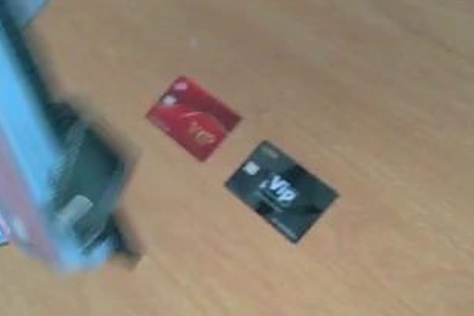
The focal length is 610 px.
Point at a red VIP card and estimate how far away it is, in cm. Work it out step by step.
Position in the image: (195, 118)
Opposite edges: (175, 139), (211, 95)
Size in the image = √((211 − 175)² + (139 − 95)²) = 57 px
Actual size ≈ 5.2 cm
Depth = focal length × actual size ÷ size in the image = 610 × 5.2 ÷ 57 = 55.6 cm
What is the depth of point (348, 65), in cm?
51.0
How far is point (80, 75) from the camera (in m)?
0.63
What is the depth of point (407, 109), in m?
0.48
